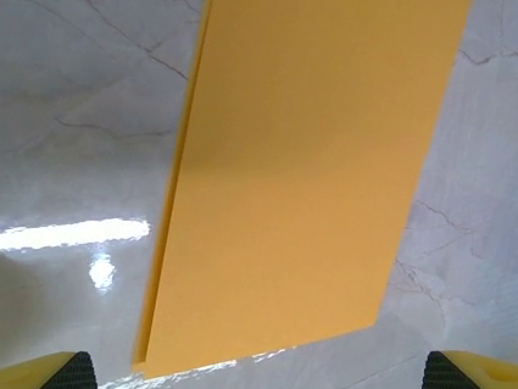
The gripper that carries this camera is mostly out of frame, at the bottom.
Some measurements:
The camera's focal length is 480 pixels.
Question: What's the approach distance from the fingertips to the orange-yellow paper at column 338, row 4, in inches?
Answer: 2.4 inches.

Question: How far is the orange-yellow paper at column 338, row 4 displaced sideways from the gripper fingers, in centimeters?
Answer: Right by 2.0 centimeters.

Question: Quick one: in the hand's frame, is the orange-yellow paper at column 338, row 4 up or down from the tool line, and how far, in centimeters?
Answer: Up by 6.3 centimeters.

